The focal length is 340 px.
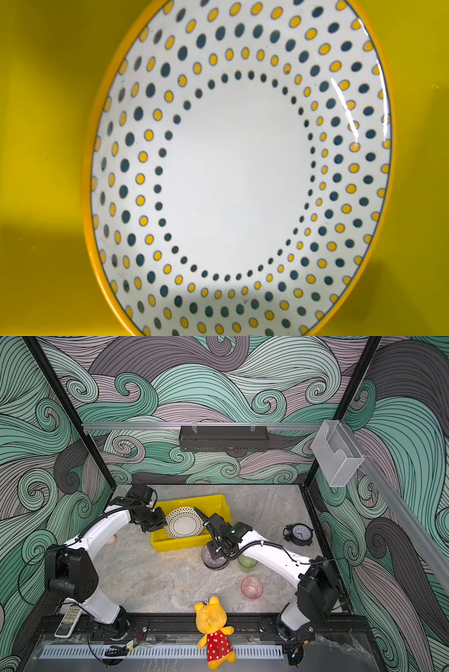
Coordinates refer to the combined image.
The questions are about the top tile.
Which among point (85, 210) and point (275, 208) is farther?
point (275, 208)

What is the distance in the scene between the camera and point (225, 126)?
8.02 inches

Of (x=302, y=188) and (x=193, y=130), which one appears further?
(x=302, y=188)

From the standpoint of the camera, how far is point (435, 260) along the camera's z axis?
30.8 cm

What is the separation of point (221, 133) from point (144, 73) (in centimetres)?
6.0

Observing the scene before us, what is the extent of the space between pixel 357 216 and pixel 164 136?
0.151 m

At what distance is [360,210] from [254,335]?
0.111m

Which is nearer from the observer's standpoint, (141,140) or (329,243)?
(141,140)

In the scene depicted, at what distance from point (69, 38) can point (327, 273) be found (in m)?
0.213

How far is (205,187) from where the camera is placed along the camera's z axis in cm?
20.2

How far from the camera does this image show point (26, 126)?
0.561 feet

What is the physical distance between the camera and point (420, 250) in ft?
1.052

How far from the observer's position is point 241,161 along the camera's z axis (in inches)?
8.48

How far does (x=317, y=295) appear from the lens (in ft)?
0.773

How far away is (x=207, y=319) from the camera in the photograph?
20.0 centimetres

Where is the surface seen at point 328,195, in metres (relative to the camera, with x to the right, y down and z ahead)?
(0.072, 0.020, 0.253)

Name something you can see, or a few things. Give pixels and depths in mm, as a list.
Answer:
- dotted-rim plate (233, 165): 212 mm

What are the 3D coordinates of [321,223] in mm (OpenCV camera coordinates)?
(68, 39, 252)
